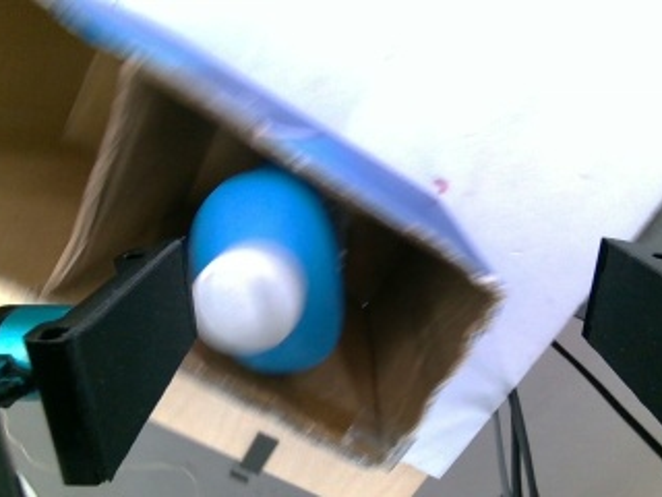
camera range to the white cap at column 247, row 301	132mm
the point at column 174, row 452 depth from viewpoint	463mm
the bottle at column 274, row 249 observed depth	142mm
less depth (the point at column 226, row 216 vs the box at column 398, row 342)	the point at column 226, row 216
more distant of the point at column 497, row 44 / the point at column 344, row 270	the point at column 344, row 270
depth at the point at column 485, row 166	311mm
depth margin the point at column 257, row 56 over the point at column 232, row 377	111mm
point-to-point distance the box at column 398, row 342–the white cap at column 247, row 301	135mm
